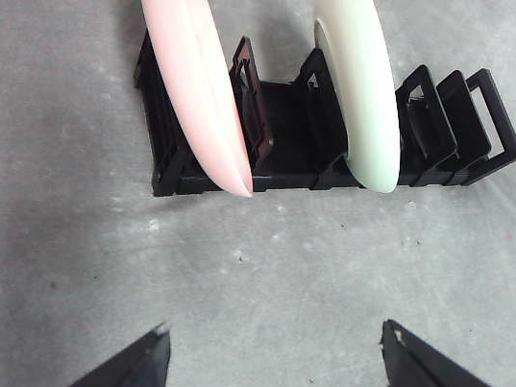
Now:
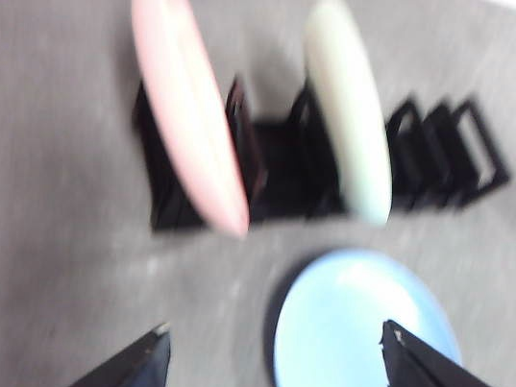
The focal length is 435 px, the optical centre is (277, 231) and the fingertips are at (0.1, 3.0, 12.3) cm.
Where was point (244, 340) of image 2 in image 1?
[245, 304]
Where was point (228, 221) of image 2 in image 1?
[231, 185]
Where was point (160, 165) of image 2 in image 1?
[164, 126]
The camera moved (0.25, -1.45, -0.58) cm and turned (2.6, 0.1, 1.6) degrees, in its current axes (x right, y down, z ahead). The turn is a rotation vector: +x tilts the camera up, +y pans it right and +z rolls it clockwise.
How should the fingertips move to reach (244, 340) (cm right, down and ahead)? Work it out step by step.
Match in image 1: (245, 304)
Lens distortion: small
With the camera's turn undone = (245, 304) rotated by (-2.6, -0.1, -1.6) degrees = (246, 325)
Disparity in y = 325 - 340 = -15 px
Pixels from centre = 325 - 231 = 94 px
Depth = (focal length * move down - pixels from centre * move ahead) / disparity = (435 * (-1.45) - 94 * (-0.58)) / (-15) = (-630.75 - (-54.52)) / (-15) = -576.23 / (-15) = 38.4 cm
Right of the camera = (x - centre x) * depth / focal length = (244 - 277) * 38.4 / 435 = -2.9 cm
Down from the camera = (y - centre y) * depth / focal length = (340 - 231) * 38.4 / 435 = 9.6 cm
Offset = (right, down, depth) - fingertips = (-2.9, 9.6, 38.4) - (0.1, 3.0, 12.3) = (-3.0, 6.6, 26.1) cm
Between the fingers? no
